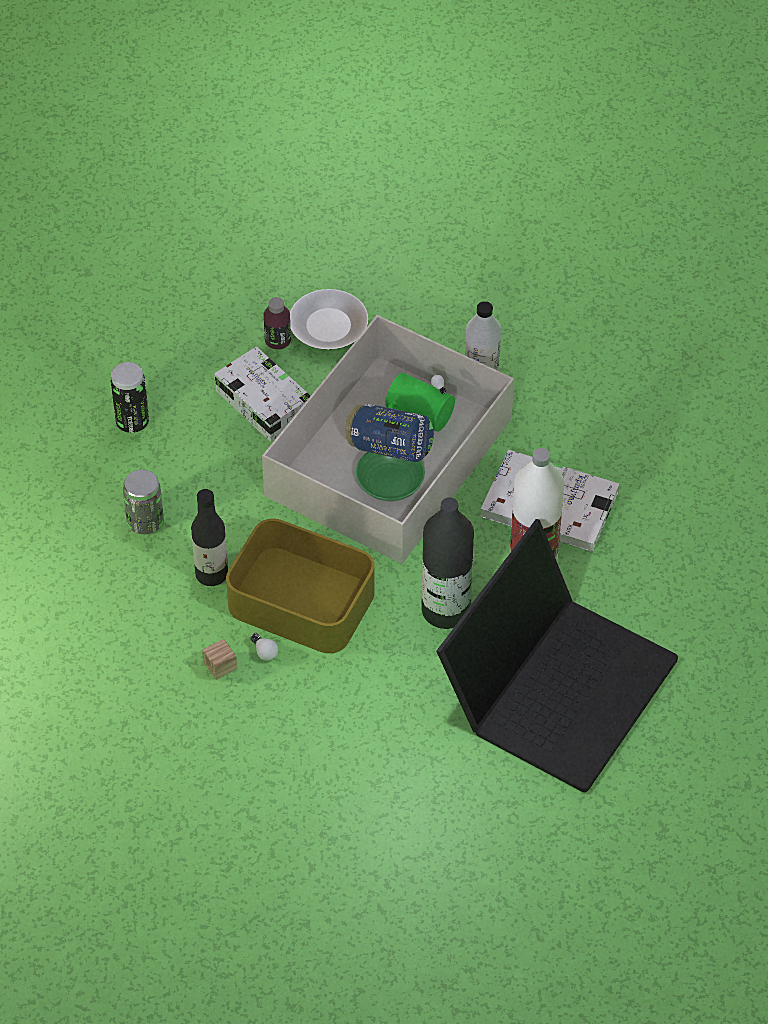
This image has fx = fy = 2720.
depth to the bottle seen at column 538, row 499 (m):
4.8
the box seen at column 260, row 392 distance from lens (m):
5.1
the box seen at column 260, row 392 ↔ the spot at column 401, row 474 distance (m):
0.3
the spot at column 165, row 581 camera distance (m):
4.9
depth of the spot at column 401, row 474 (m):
5.1
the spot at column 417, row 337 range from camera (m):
5.1
